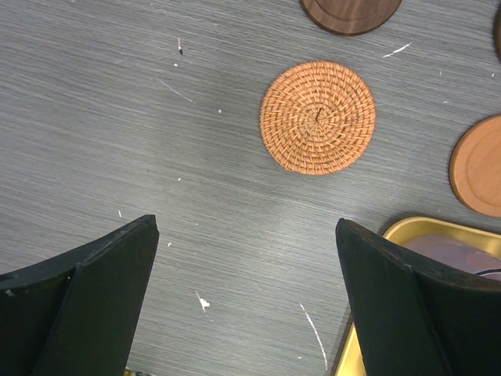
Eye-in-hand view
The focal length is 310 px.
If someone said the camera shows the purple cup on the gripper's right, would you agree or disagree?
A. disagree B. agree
B
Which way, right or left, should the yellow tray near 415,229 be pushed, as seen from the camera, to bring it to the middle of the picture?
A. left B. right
A
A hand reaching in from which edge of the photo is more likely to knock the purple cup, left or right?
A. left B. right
B
